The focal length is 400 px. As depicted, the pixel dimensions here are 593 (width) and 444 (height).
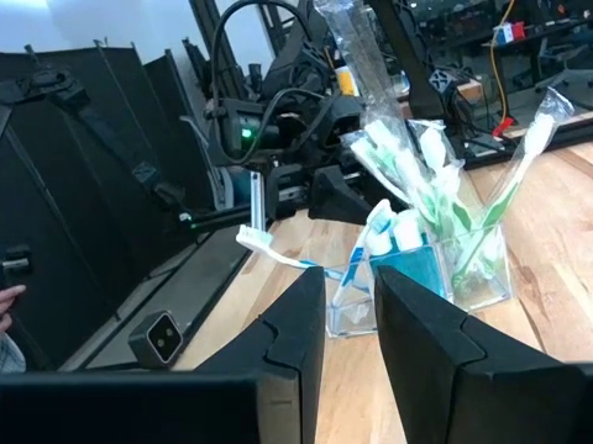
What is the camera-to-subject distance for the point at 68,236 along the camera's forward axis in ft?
8.590

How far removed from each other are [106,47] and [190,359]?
3.498m

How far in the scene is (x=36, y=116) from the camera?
2610mm

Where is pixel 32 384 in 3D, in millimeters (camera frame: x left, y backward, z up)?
(22, -35, -14)

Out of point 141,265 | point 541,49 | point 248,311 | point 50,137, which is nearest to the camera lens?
point 248,311

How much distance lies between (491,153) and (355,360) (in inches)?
20.13

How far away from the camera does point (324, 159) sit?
42.6cm

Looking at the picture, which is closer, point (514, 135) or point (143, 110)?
point (514, 135)

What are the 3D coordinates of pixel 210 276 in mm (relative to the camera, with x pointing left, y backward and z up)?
(596, -2883, -387)

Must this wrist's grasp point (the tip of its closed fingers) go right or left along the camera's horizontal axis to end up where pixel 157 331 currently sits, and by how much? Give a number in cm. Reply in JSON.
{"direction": "left", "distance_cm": 16.5}

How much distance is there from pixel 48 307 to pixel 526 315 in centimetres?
261.7

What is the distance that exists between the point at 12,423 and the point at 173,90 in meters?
3.967

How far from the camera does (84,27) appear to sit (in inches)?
130.21

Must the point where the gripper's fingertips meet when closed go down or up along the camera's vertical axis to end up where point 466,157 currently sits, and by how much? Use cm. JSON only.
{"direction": "up", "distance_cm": 13.6}

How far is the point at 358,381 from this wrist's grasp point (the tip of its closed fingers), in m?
0.259

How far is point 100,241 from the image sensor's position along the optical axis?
2.848 meters

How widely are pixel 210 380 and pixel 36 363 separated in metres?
2.674

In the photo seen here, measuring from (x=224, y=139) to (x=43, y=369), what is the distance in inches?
93.30

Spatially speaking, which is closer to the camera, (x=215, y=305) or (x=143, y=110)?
(x=215, y=305)

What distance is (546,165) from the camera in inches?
24.21

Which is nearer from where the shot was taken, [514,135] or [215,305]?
[215,305]

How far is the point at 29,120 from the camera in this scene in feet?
8.353

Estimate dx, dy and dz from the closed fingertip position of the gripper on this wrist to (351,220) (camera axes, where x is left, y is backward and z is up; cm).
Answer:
(-3.9, -29.8, 2.0)

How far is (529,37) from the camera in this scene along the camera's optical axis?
3.728 metres

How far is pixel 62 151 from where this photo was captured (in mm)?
2726

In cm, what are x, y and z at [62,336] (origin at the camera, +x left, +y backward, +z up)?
(134.7, -239.8, -66.1)

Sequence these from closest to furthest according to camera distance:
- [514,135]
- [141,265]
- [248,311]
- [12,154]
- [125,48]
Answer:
[248,311] < [514,135] < [12,154] < [141,265] < [125,48]
